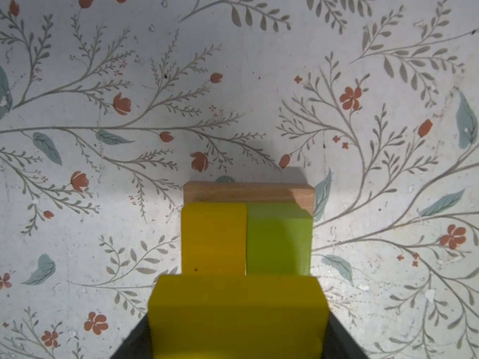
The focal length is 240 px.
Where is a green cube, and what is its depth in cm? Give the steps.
Position in the image: (278, 222)
Endpoints: (246, 238), (311, 239)
Span in the image = √((311 − 246)² + (239 − 238)²) = 65 px
True span ≈ 2.9 cm
Depth = focal length × true span / span in the image = 240 × 2.9 / 65 = 10.7 cm
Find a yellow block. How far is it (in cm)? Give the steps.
Position in the image: (228, 321)
Endpoints: (149, 322), (326, 322)
Span in the image = 326 − 149 = 177 px
True span ≈ 6.1 cm
Depth = focal length × true span / span in the image = 240 × 6.1 / 177 = 8.3 cm
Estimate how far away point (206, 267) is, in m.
0.111
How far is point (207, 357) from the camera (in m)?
0.085
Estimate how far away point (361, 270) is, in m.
0.157
